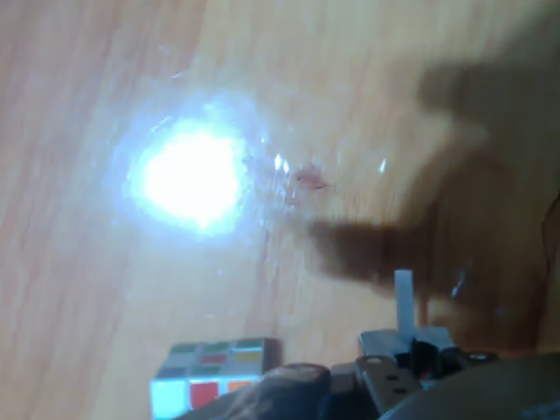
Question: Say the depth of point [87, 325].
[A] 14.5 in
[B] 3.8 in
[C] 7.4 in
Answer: [A]

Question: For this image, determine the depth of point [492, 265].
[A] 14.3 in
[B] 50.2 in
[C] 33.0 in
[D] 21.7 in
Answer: [A]

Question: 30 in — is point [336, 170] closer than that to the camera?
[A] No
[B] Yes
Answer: [B]

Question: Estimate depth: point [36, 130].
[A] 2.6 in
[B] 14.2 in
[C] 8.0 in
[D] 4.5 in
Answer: [B]

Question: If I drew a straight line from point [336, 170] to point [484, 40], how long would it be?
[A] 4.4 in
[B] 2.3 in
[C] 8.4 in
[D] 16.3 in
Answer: [A]

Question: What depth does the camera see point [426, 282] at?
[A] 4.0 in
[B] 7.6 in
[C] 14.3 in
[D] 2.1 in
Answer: [C]

